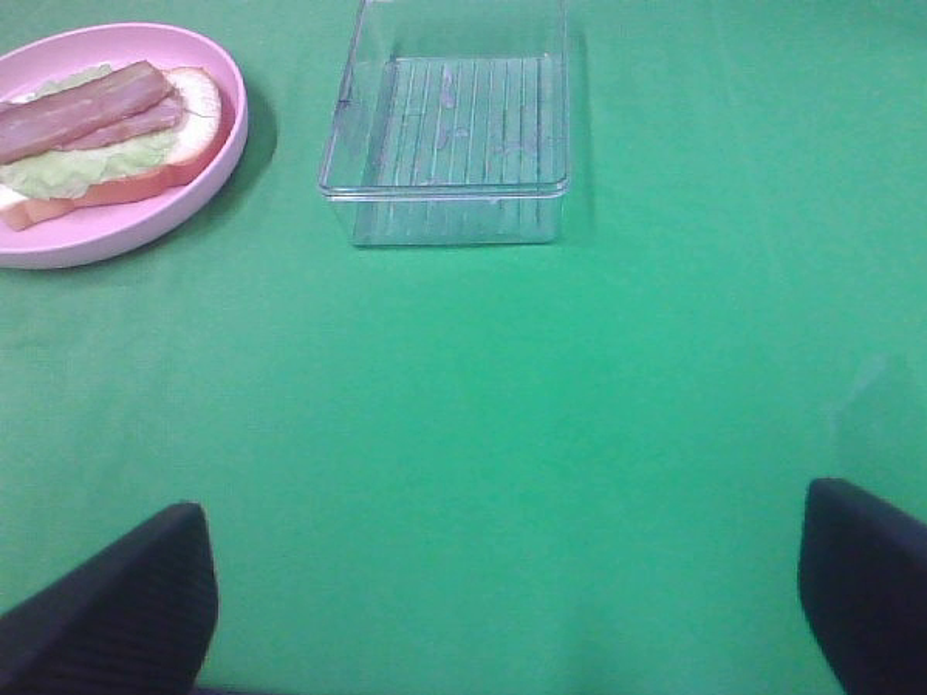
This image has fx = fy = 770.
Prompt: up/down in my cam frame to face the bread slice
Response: Move up in the image.

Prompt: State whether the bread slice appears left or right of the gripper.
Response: Left, as far as I can tell.

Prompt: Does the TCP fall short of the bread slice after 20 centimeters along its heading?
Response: Yep.

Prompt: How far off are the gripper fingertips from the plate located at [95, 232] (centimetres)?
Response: It measures 42 centimeters.

